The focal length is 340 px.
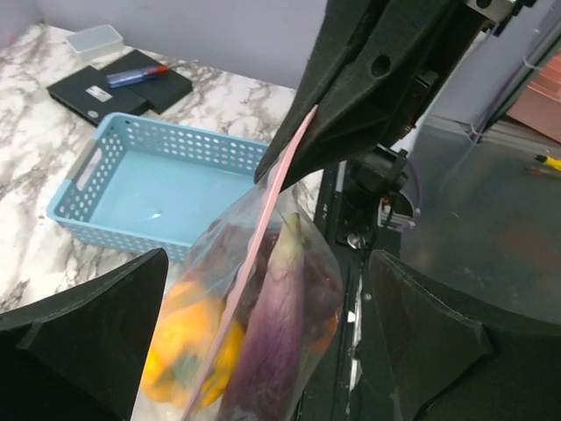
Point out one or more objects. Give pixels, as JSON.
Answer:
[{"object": "zipper", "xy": [262, 228]}]

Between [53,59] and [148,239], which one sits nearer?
[148,239]

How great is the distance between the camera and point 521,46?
631mm

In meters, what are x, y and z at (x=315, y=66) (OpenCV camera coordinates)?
(0.015, -0.071, 0.164)

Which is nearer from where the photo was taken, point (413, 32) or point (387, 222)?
point (413, 32)

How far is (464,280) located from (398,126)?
1.573ft

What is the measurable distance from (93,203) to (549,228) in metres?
0.834

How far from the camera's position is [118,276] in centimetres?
11.0

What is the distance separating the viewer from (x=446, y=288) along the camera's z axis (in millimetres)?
99

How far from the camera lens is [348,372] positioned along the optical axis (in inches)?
18.71

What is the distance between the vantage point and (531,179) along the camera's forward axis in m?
0.735

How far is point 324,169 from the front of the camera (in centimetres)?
66.7

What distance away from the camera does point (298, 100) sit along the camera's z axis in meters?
0.169

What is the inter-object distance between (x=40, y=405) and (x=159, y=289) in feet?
0.223

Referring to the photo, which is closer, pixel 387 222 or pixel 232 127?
pixel 387 222

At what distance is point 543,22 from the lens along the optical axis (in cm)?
59.4

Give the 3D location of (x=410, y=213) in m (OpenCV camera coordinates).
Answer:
(0.237, -0.002, 0.639)

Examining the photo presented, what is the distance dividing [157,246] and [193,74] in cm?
45.9
